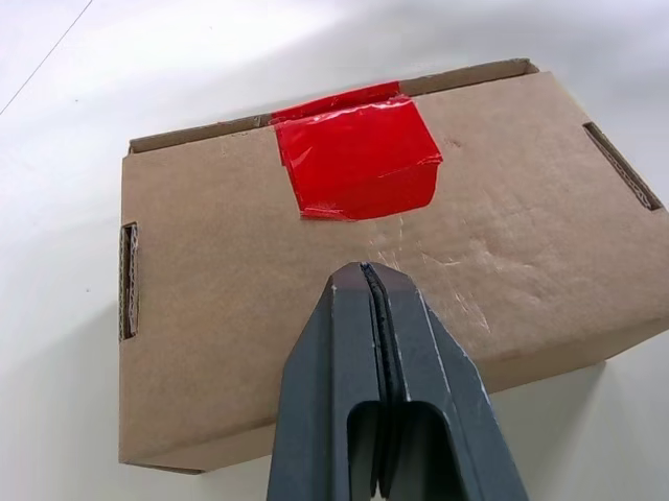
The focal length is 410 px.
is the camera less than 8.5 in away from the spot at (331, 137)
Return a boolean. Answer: True
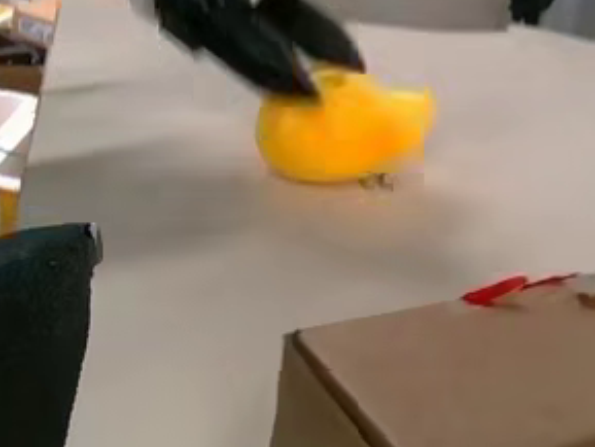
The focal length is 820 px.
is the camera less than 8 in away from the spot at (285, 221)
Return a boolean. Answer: False
